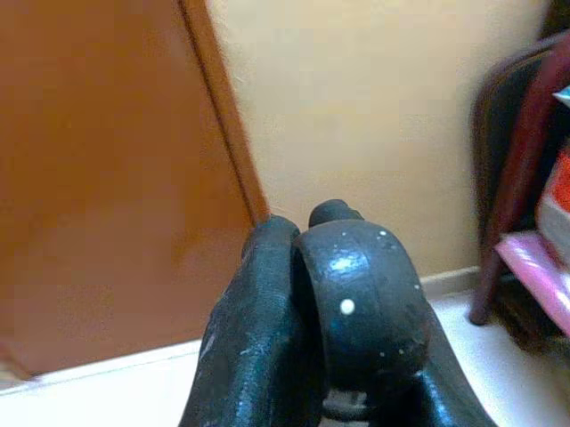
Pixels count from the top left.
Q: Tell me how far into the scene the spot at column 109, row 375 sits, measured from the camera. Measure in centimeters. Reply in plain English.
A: The estimated depth of the spot at column 109, row 375 from the camera is 99.9 centimeters.
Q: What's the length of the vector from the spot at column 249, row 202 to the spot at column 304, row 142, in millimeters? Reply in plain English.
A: The straight-line distance between the spot at column 249, row 202 and the spot at column 304, row 142 is 167 millimeters.
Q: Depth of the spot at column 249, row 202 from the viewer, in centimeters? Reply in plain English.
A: The distance between the lens and the spot at column 249, row 202 is 73.6 centimeters.
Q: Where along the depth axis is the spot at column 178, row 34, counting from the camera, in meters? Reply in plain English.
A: The camera sees the spot at column 178, row 34 at a depth of 0.533 meters.
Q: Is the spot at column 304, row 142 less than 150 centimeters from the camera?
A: yes
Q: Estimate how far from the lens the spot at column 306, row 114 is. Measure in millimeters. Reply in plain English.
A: In this image, the depth of the spot at column 306, row 114 is roughly 632 millimeters.
